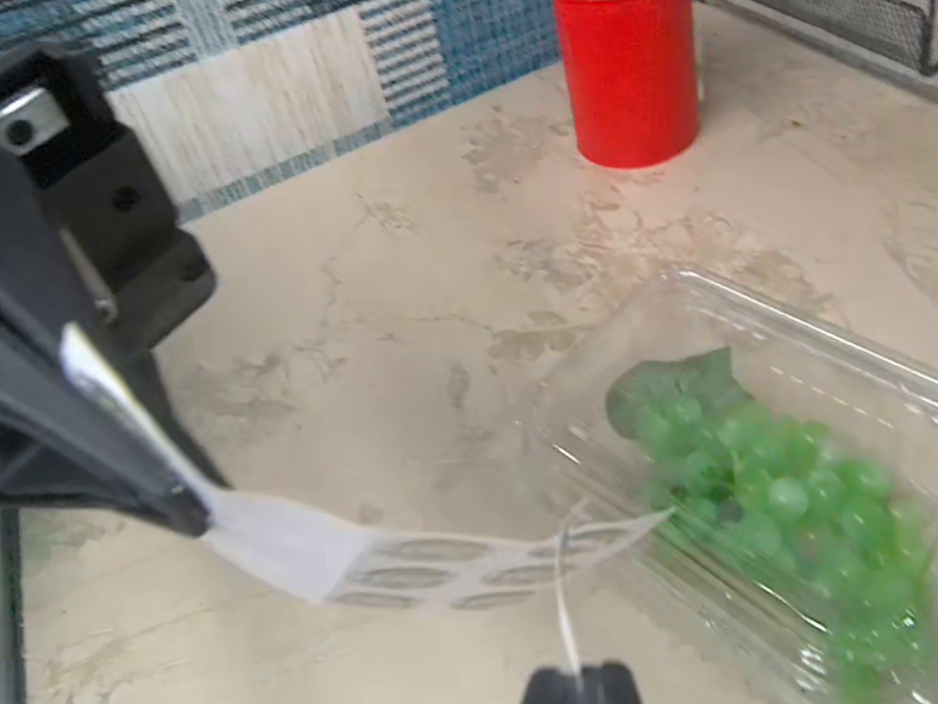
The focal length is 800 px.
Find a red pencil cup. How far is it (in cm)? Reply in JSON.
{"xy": [628, 14], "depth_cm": 58.6}
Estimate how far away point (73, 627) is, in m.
0.42
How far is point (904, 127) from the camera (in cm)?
65.0
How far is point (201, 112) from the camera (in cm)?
71.8
